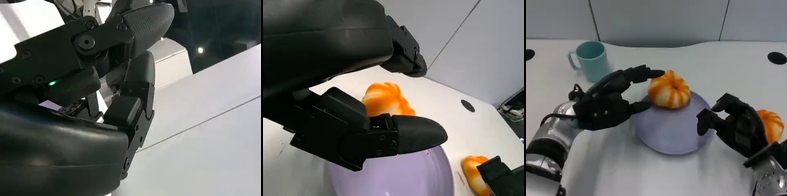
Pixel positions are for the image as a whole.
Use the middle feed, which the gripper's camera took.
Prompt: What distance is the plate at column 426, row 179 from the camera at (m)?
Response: 0.247 m

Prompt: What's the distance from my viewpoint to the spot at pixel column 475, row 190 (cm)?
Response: 27.3 cm

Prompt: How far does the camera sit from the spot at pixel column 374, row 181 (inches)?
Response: 8.4 in

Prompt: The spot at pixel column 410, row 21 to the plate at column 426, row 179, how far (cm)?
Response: 33.7 cm

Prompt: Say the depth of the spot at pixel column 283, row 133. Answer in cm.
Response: 21.1 cm

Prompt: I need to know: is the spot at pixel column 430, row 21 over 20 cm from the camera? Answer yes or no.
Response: Yes

